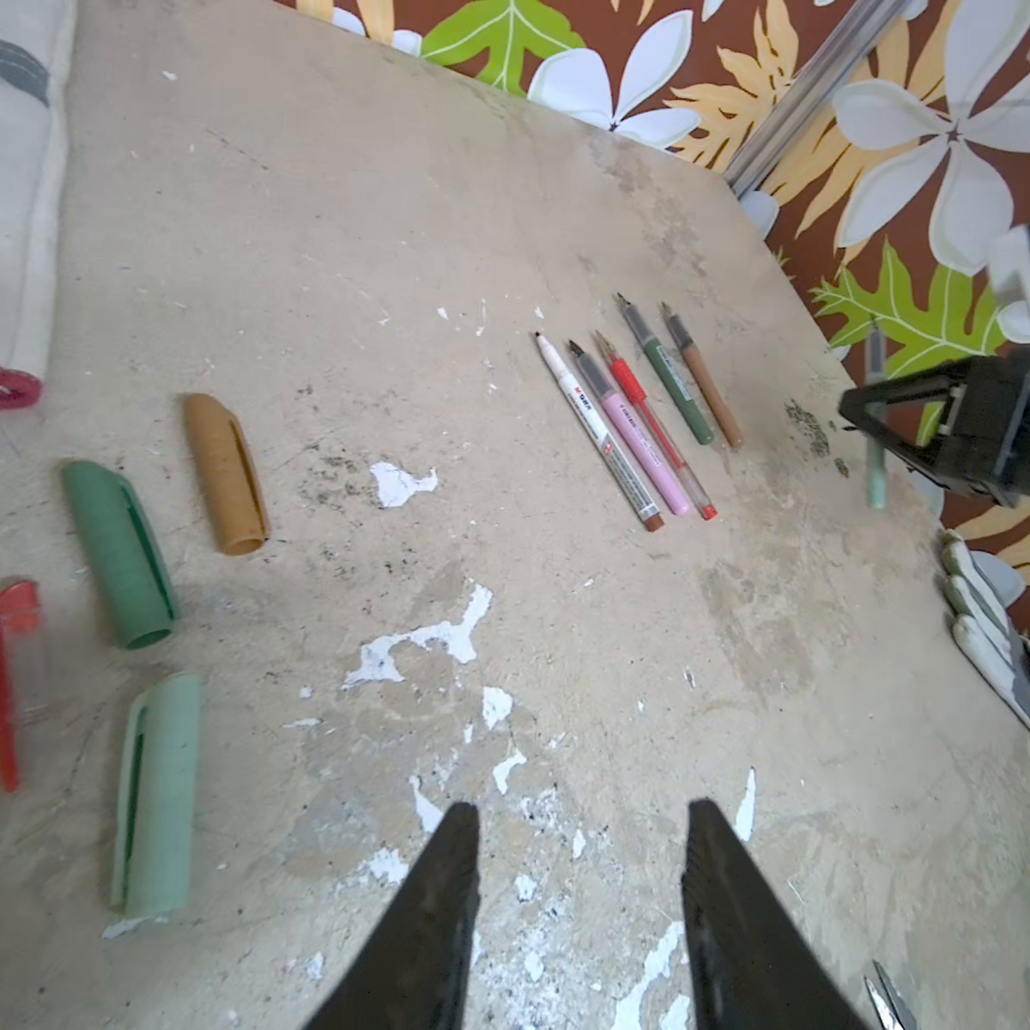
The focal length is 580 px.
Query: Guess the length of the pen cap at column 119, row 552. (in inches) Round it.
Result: 2 in
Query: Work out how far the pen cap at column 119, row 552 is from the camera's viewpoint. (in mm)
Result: 173 mm
